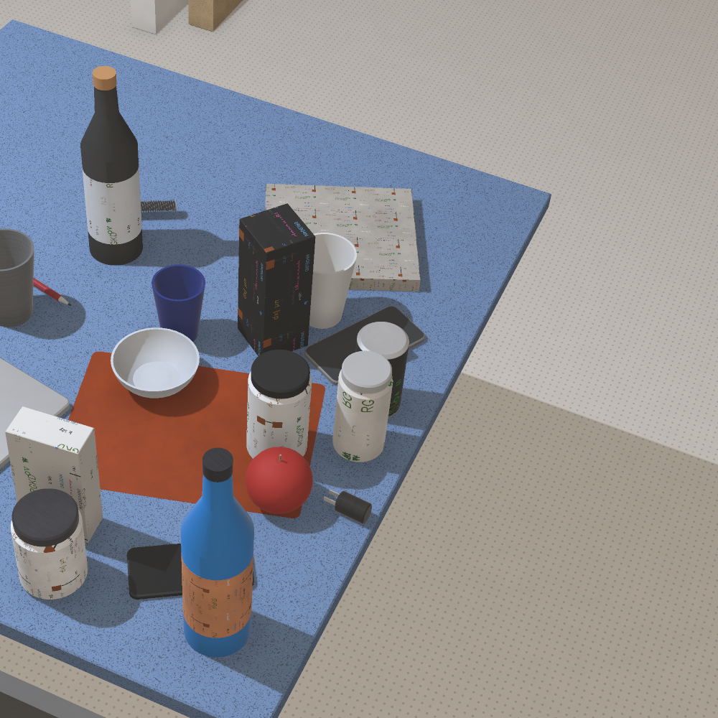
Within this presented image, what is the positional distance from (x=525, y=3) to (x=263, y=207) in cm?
240.1

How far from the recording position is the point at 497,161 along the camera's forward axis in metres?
3.675

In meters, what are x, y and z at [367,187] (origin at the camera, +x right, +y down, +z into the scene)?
(0.014, -0.259, 2.090)

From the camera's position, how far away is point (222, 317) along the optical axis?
6.264 feet

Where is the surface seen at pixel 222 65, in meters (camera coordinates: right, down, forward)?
(-0.384, -0.824, 3.879)

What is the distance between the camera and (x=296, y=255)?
5.727 ft

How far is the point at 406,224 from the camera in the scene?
6.688 ft

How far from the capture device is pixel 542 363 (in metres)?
3.168

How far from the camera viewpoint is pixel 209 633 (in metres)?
1.506

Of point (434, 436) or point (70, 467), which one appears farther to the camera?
point (434, 436)

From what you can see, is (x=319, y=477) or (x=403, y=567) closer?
(x=319, y=477)

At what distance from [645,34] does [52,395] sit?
2.880 m

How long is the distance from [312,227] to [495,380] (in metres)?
1.190

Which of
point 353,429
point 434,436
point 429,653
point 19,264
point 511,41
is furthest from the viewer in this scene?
point 511,41

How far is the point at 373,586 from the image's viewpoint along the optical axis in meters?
2.710

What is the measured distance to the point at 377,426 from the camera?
170.1 centimetres

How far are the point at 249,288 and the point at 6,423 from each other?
353 millimetres
